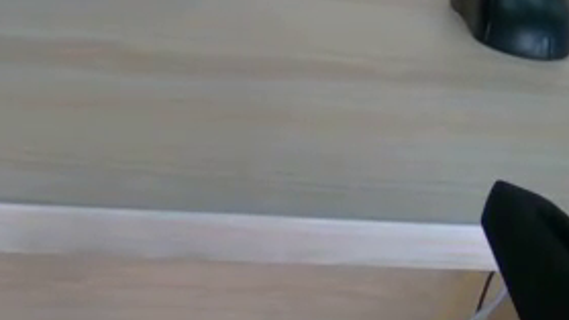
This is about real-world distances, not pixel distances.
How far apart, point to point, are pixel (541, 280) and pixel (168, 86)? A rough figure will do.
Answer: Looks like 17 cm.
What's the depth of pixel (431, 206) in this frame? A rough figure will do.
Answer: I'd say 22 cm.
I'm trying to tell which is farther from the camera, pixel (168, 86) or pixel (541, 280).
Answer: It would be pixel (168, 86).
